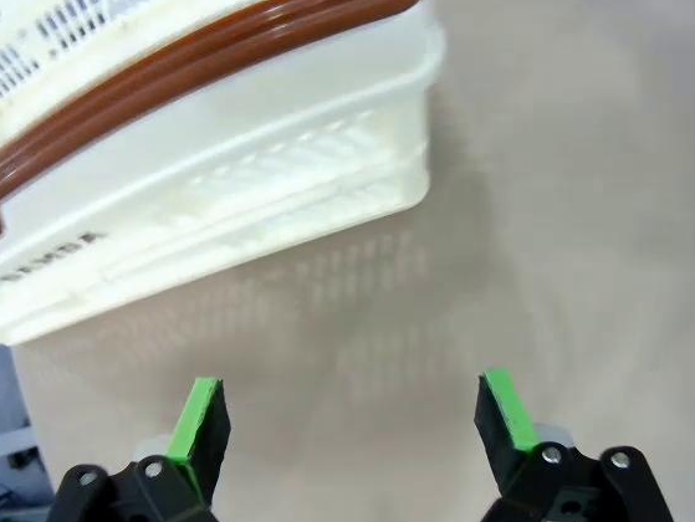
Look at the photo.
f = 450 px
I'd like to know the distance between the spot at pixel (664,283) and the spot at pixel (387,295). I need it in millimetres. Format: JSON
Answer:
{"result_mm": 188}
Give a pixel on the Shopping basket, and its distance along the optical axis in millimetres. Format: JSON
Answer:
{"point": [241, 189], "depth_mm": 180}
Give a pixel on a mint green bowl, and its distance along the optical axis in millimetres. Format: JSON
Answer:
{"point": null, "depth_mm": null}
